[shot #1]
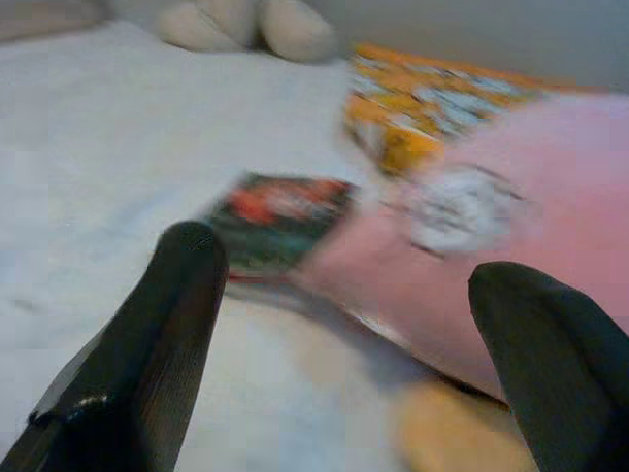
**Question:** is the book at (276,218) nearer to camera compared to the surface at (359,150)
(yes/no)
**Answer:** Yes

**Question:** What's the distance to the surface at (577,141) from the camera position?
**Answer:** Approximately 30.1 cm

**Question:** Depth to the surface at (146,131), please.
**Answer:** Approximately 61.0 cm

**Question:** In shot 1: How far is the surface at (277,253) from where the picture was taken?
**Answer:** Approximately 36.7 cm

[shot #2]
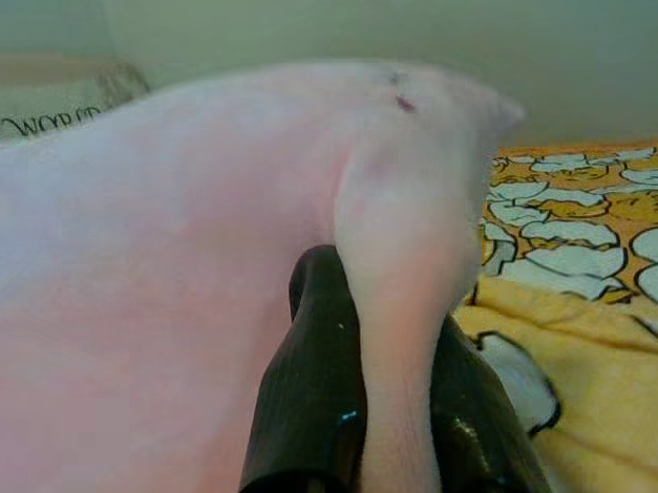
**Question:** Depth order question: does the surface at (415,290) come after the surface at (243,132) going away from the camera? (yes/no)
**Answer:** No

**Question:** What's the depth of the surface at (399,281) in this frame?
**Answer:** Approximately 6.6 cm

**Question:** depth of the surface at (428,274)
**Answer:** Approximately 6.7 cm

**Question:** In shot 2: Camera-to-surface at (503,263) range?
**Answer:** Approximately 60.1 cm

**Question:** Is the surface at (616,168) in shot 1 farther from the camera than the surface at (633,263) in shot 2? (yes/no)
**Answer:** No

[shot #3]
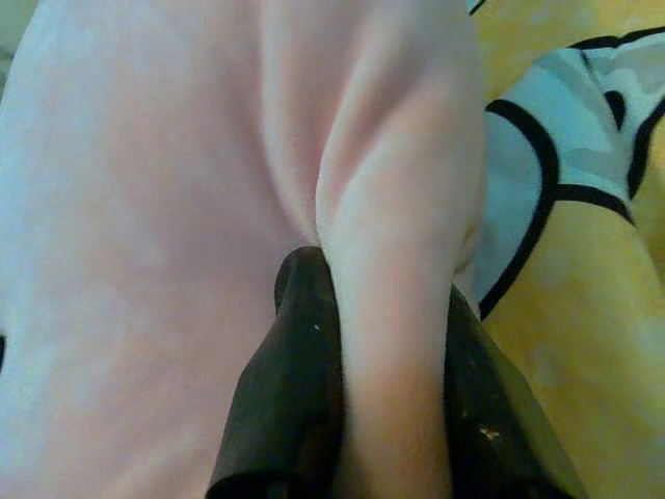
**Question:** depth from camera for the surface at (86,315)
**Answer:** Approximately 10.3 cm

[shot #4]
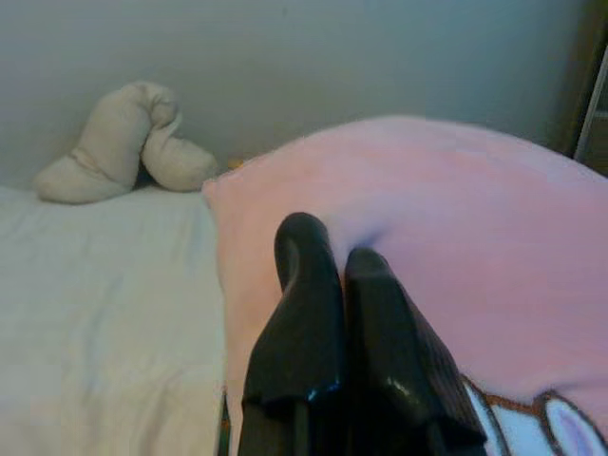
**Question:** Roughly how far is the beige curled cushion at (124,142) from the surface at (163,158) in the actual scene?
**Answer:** Approximately 10.3 cm

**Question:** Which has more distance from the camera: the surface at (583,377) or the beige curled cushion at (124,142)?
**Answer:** The beige curled cushion at (124,142)

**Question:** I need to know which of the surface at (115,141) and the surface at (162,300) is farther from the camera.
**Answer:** The surface at (115,141)

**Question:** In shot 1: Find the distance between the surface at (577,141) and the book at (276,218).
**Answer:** Approximately 26.0 cm

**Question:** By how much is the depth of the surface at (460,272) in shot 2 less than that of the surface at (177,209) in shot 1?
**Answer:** 36.5 cm

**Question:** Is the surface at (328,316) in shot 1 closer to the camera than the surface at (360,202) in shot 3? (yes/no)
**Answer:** No

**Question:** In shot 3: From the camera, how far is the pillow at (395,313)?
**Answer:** Approximately 6.3 cm

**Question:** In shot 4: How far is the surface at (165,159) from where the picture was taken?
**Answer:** Approximately 106.1 cm

